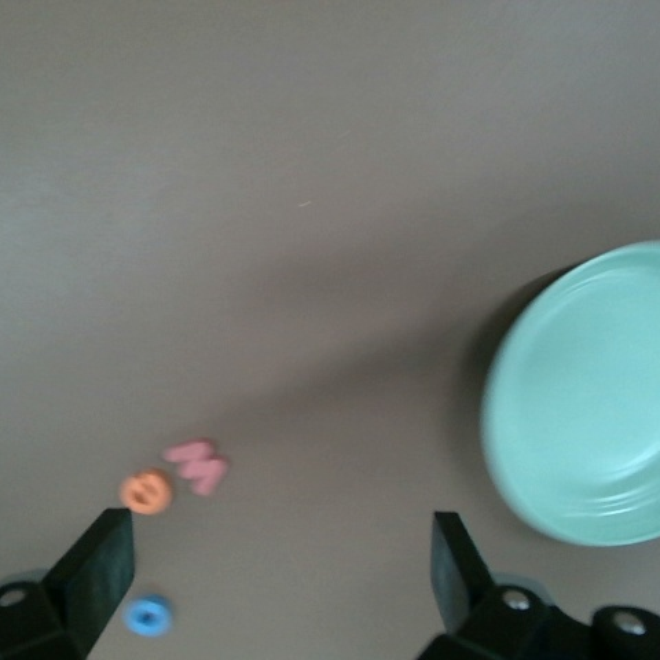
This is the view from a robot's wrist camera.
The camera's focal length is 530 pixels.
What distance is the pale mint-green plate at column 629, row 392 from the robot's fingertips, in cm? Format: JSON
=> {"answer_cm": 28.7}
